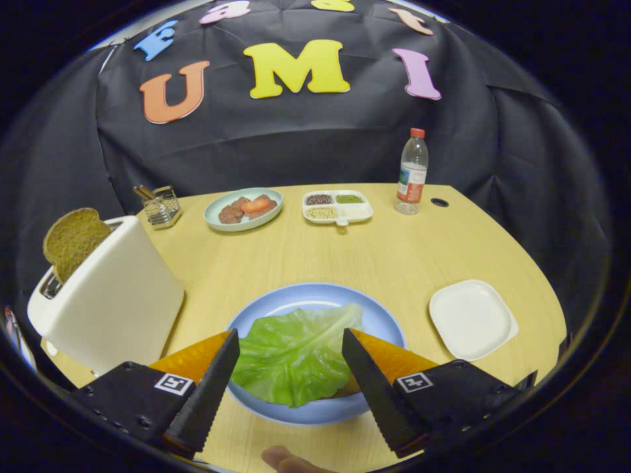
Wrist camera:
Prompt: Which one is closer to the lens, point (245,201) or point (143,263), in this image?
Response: point (143,263)

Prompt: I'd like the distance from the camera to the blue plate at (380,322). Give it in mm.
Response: 218 millimetres

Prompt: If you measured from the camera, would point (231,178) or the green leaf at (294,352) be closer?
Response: the green leaf at (294,352)

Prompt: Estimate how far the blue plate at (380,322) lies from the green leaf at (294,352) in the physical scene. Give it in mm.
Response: 104 millimetres

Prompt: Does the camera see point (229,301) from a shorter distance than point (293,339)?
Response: nope

